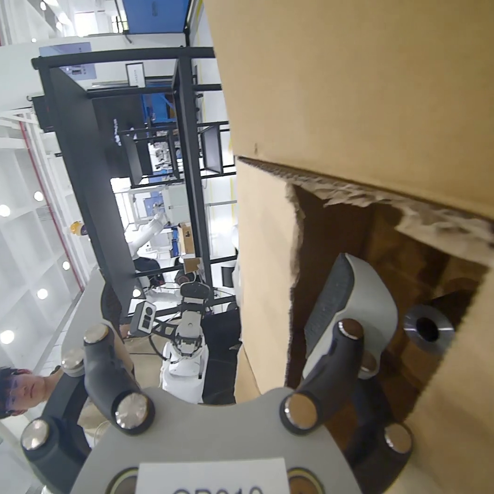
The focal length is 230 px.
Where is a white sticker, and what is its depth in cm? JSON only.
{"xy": [250, 475], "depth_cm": 4.6}
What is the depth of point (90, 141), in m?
0.71
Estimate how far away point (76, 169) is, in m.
0.59
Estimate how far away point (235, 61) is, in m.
0.12
